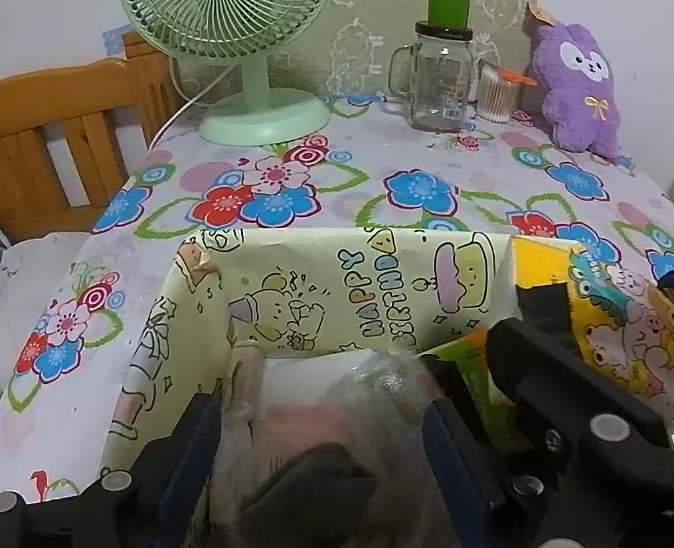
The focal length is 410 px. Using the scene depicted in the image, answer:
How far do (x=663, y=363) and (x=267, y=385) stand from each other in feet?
0.568

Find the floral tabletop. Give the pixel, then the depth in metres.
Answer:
(447, 165), 0.436 metres

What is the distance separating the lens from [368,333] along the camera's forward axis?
21.1cm

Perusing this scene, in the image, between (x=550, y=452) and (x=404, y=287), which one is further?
(x=404, y=287)

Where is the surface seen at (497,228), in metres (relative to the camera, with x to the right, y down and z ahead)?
(0.143, -0.041, 0.345)

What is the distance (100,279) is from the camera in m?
0.297

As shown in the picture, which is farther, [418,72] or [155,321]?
[418,72]

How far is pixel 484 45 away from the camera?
54.1 centimetres

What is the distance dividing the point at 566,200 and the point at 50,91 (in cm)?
77.5

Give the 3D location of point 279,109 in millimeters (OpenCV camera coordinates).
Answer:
(-71, -211, 493)

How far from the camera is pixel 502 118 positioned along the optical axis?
0.548 meters

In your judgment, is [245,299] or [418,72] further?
[418,72]

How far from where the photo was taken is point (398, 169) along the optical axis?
0.423m

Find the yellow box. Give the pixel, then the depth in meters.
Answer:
(315,268), 0.185 meters

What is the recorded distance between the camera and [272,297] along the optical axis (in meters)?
0.198

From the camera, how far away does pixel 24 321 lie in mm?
357

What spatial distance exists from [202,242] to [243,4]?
28.3cm

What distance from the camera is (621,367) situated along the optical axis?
0.303ft

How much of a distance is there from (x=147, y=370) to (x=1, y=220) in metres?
0.883
